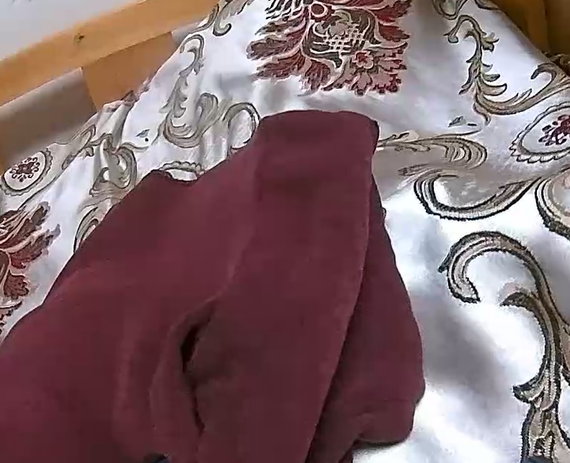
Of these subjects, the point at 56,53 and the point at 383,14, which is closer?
the point at 383,14

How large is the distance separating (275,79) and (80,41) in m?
0.327

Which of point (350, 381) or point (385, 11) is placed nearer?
point (350, 381)

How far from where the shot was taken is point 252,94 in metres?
0.431

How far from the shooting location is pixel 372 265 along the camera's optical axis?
21.1 cm

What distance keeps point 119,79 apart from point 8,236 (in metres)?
0.281

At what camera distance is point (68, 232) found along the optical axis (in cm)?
41.8

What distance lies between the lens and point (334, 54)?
441mm

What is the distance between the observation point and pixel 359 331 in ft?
0.622

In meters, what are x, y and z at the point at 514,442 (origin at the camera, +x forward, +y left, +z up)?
(0.145, -0.071, -0.064)

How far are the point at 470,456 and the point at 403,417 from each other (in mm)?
28

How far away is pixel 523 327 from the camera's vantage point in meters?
0.164

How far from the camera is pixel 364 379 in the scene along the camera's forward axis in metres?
0.178

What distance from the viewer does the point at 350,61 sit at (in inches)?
17.17

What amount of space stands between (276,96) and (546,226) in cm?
29.2

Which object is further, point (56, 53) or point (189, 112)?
point (56, 53)

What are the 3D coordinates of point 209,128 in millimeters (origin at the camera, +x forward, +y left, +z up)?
(446, 64, 88)
